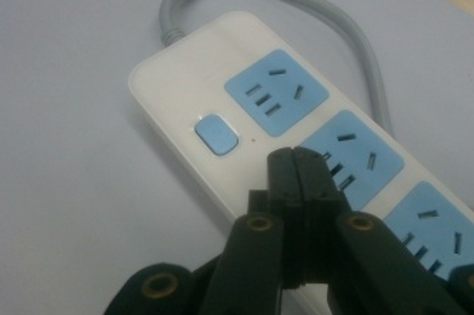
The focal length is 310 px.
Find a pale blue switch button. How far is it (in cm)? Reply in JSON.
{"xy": [217, 134], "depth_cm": 12.5}
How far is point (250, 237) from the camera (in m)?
0.065
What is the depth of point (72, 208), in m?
0.139
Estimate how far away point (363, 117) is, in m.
0.132
